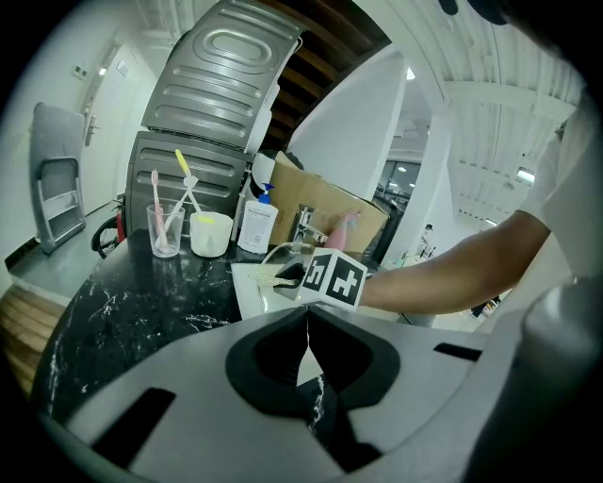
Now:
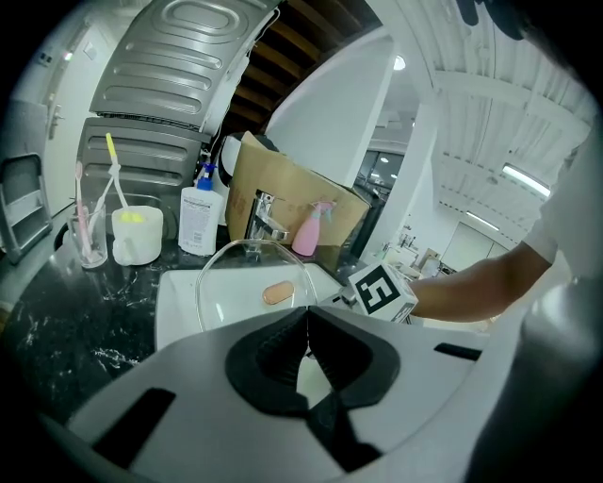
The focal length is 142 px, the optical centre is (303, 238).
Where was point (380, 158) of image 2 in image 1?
[397, 168]
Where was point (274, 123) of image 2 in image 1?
[296, 139]
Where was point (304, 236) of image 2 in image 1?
[333, 243]
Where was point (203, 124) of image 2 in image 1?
[247, 146]
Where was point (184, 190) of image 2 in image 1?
[248, 202]
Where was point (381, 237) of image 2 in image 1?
[399, 246]
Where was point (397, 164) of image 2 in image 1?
[414, 173]
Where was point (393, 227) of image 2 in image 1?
[411, 237]
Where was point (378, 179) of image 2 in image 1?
[396, 189]
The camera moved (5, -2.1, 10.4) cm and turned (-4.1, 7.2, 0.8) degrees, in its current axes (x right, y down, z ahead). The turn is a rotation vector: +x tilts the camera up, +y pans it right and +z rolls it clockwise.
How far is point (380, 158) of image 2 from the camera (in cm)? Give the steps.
In image 1: (397, 168)
Lens distortion: too large to triangulate
Depth ≈ 481.7 cm
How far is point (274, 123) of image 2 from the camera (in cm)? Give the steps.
In image 1: (296, 139)
Lens distortion: too large to triangulate
Depth ≈ 173.3 cm
